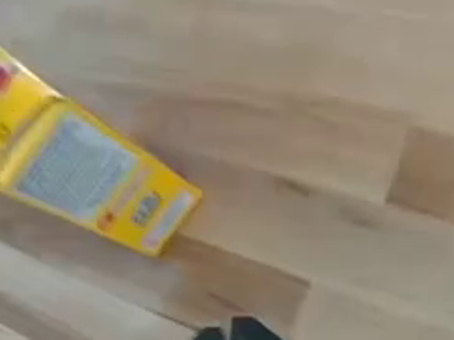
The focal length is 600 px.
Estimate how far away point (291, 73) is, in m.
0.312
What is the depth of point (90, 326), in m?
0.334
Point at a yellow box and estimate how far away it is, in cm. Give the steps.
Location: (62, 164)
Opposite edges: (18, 197), (83, 109)
Apparent span = sqrt((83 - 18)^2 + (197 - 109)^2) = 109 px
Real span ≈ 4.2 cm
Depth = focal length * real span / apparent span = 600 * 4.2 / 109 = 23.1 cm
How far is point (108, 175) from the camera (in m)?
0.258
